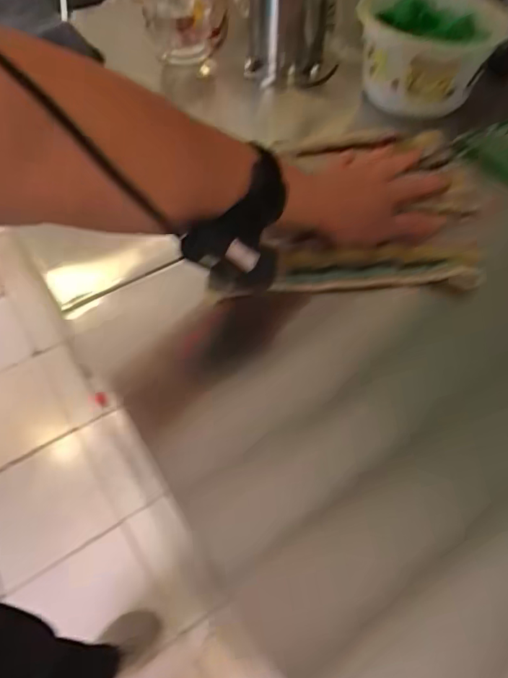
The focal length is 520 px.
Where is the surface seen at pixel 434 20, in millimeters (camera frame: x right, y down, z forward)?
(215, -381, 603)

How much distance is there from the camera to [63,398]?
5.259ft

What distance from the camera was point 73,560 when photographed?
1343mm

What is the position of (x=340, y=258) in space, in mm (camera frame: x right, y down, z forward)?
(78, -72, 461)

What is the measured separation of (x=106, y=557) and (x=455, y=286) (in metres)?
1.21

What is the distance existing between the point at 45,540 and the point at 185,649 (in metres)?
0.46

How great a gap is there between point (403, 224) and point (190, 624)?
1096mm

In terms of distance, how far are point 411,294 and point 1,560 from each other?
3.974 ft

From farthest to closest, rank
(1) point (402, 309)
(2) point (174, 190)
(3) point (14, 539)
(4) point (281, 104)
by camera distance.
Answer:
(3) point (14, 539)
(1) point (402, 309)
(4) point (281, 104)
(2) point (174, 190)

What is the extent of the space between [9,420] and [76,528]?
0.42 metres

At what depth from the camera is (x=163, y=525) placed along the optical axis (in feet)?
4.48

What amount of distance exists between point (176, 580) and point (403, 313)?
2.910ft

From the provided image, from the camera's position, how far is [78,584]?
131.5 centimetres

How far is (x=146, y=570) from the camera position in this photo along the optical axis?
51.96 inches

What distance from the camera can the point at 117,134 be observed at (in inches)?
13.41

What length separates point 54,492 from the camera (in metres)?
1.44

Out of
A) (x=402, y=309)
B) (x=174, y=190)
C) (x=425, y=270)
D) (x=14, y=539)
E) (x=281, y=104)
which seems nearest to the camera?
(x=174, y=190)

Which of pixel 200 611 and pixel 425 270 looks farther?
pixel 200 611

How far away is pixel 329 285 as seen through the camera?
45.5 cm

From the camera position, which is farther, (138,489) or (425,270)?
(138,489)

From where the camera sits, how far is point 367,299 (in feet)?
2.84

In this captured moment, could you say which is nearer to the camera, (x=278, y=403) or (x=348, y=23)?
(x=348, y=23)

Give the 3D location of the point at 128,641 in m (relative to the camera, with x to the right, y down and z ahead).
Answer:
(-0.274, 0.662, 1.158)
